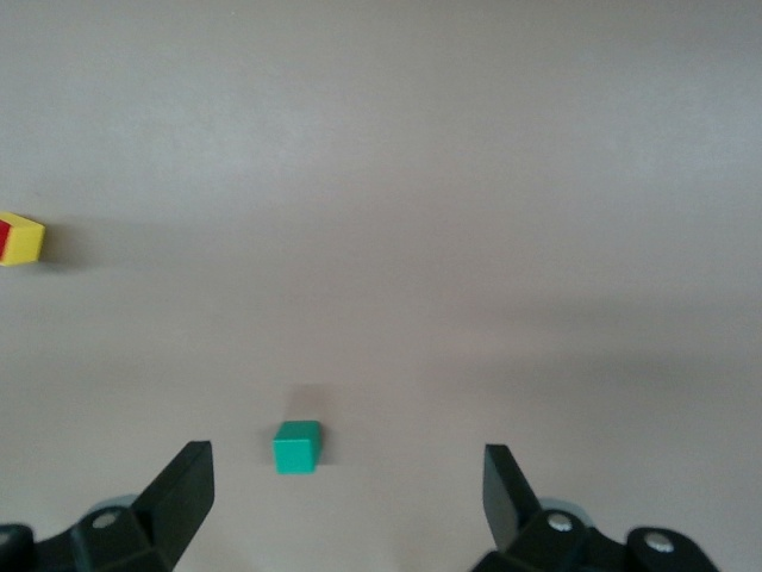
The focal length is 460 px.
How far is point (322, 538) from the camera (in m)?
0.662
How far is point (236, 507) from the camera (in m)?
0.659
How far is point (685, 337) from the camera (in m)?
0.575
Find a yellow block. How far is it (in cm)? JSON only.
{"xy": [22, 249], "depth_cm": 56.6}
